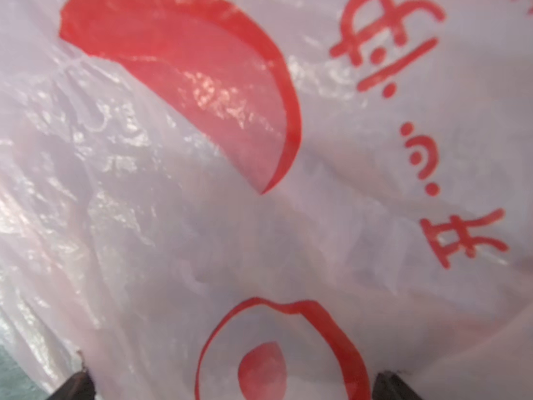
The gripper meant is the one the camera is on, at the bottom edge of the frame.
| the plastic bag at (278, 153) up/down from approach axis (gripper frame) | Up by 6 centimetres. |
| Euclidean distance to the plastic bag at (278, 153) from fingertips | 7 centimetres. |
